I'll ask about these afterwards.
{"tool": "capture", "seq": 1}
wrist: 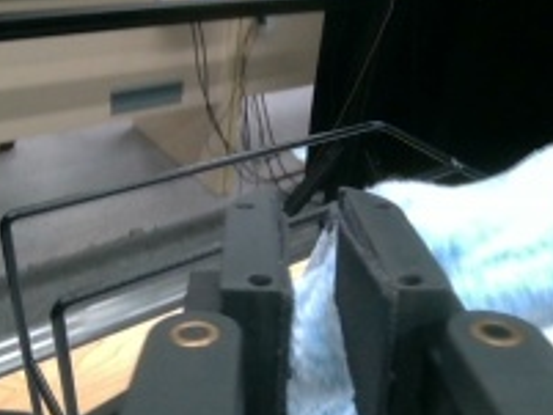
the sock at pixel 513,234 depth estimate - 0.5 ft
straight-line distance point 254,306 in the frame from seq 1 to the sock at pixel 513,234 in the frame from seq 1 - 0.3 ft
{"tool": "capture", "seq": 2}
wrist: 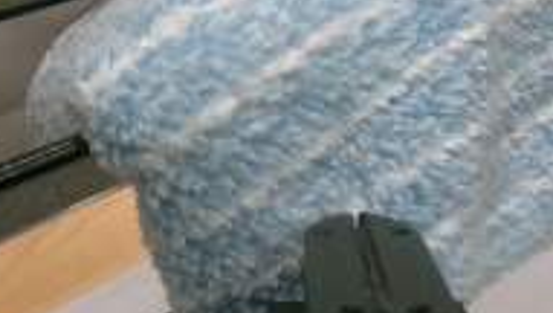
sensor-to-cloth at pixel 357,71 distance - 0.3 ft
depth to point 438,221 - 0.4 ft
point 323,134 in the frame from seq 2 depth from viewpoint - 0.3 ft
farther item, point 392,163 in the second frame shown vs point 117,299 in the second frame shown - Point 117,299 in the second frame shown
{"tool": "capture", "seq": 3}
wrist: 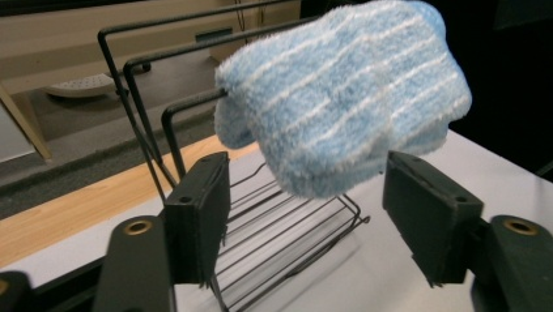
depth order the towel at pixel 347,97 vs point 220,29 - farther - Point 220,29
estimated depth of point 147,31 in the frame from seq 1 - 4.8 ft
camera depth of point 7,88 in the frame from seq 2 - 5.6 ft
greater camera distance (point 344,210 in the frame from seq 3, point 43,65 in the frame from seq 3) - Point 43,65 in the frame from seq 3
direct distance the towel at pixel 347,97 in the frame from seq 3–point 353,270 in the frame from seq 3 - 0.9 ft
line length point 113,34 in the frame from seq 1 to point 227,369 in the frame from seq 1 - 4.9 ft
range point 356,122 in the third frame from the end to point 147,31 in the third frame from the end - 1.9 ft
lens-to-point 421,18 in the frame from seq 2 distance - 0.4 ft
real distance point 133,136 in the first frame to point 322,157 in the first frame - 2.8 ft
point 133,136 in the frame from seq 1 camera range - 7.2 ft
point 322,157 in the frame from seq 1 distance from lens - 5.3 ft
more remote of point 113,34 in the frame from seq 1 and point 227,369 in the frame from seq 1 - Point 113,34 in the frame from seq 1
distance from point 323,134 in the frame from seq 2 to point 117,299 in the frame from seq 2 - 1.1 ft
